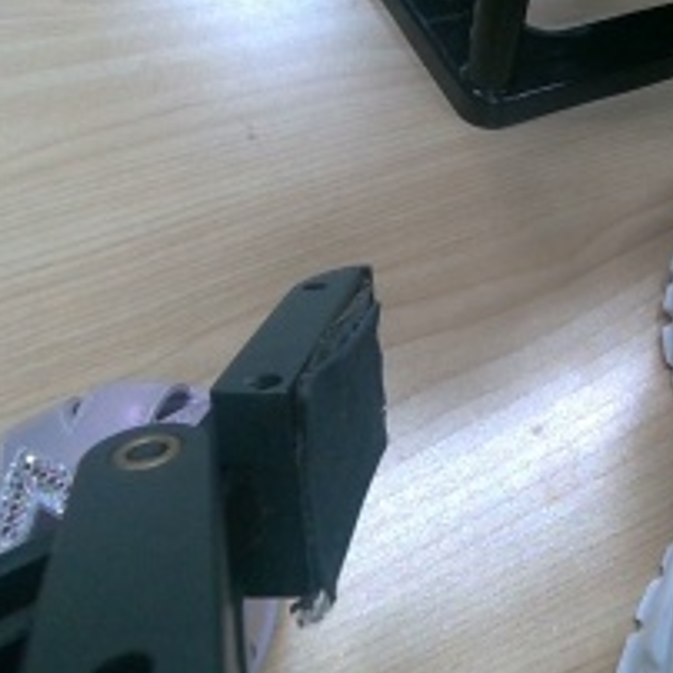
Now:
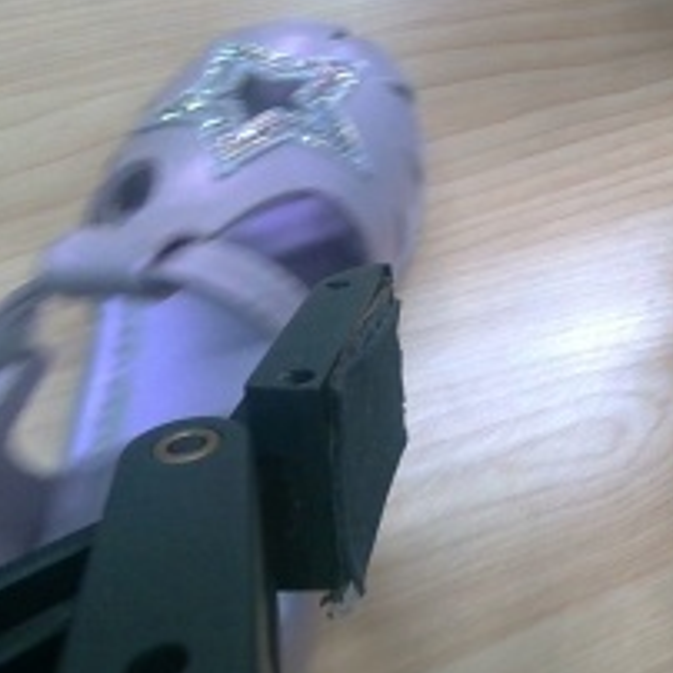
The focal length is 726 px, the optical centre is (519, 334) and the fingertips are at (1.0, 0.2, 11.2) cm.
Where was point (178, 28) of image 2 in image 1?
[2, 351]
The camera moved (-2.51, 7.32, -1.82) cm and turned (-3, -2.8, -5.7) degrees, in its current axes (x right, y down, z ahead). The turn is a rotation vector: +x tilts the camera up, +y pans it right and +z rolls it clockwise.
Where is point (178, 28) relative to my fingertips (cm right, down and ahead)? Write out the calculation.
Same point in image 1: (2, 351)
Lens distortion: small
Without the rotation = (2, 351) rotated by (3, 2.8, 5.7) degrees = (55, 265)
Disparity in y = 265 − 28 = 237 px
Pixels from centre = 265 − 334 = -69 px
Depth = (focal length × move down − pixels from centre × move ahead) / disparity = (726 × 7.32 − (-69) × (-1.82)) / 237 = (5314.32 − 125.58) / 237 = 5188.74 / 237 = 21.9 cm
Right of the camera = (x − centre x) × depth / focal length = (178 − 519) × 21.9 / 726 = -10.3 cm
Down from the camera = (y − centre y) × depth / focal length = (28 − 334) × 21.9 / 726 = -9.2 cm
Offset = (right, down, depth) − fingertips = (-10.3, -9.2, 21.9) − (1.0, 0.2, 11.2) = (-11.3, -9.4, 10.7) cm
Between the fingers? no
